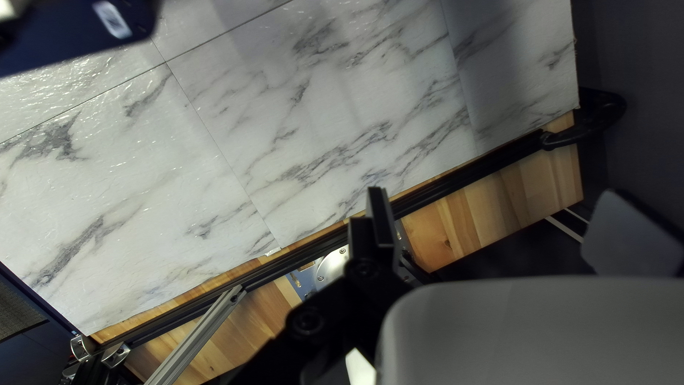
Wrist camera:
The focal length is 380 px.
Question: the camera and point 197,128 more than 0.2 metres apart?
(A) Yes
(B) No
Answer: A

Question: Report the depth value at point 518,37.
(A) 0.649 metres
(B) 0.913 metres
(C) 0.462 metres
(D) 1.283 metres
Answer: C

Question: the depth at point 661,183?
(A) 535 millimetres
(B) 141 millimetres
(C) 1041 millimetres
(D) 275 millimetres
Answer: A

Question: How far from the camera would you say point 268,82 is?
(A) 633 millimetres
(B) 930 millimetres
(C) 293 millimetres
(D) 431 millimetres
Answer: D

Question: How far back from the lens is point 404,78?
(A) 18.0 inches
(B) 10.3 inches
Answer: A

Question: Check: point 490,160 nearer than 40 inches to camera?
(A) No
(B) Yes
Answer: B

